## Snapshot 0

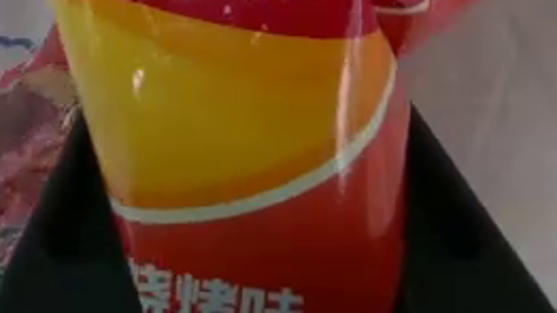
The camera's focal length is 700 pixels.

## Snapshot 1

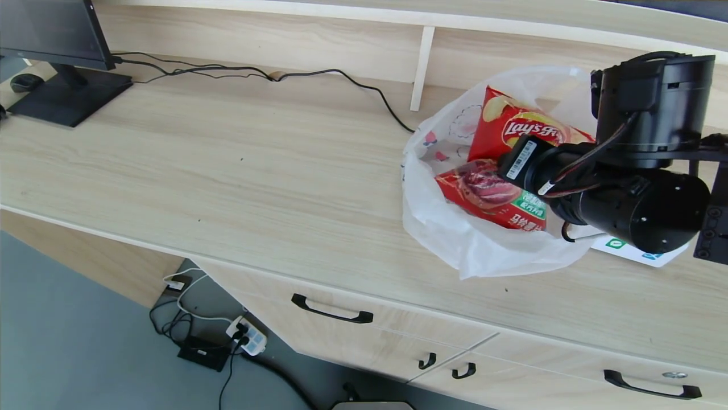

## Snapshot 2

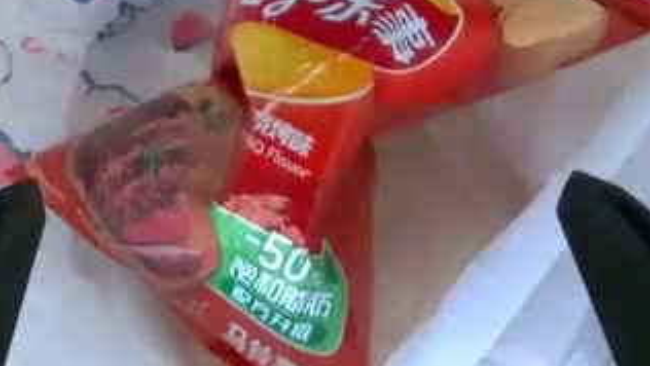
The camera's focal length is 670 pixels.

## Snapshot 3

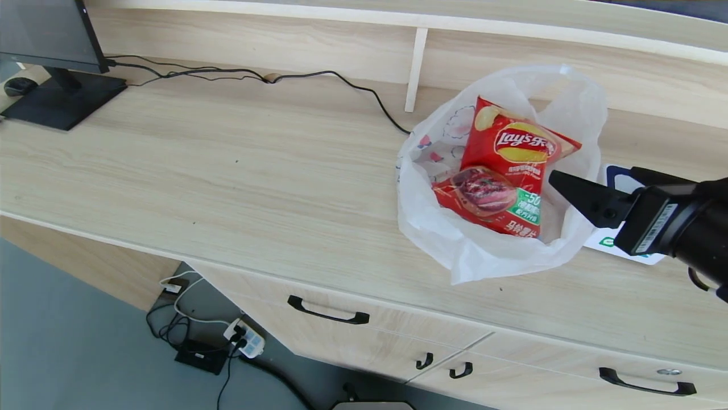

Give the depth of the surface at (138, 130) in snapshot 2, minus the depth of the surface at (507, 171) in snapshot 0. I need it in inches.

1.7 in

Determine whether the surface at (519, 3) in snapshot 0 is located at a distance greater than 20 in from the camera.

no

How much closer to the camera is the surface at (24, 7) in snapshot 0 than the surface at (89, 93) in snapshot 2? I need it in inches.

4.2 in

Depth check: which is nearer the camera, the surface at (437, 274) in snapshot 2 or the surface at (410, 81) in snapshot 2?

the surface at (410, 81) in snapshot 2

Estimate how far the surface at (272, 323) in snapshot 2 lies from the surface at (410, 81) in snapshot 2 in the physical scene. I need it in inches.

approximately 3.3 in

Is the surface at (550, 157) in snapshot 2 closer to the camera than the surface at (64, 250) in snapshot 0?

no

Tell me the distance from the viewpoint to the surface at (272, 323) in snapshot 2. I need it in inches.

approximately 8.0 in

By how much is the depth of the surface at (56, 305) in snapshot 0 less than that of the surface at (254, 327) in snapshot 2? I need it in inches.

5.4 in

